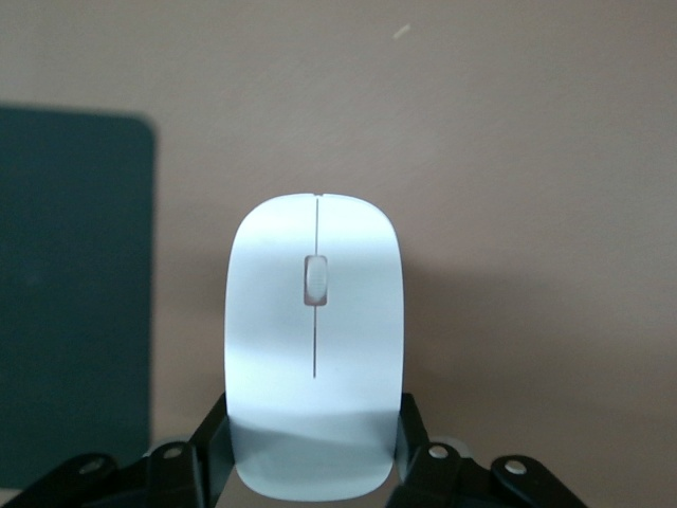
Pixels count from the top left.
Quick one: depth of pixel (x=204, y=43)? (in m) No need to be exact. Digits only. 0.20
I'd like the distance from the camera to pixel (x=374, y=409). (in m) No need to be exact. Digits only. 0.13
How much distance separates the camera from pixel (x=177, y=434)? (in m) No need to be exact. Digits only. 0.22
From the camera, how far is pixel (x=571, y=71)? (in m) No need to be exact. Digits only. 0.20
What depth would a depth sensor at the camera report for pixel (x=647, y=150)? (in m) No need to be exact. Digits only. 0.20
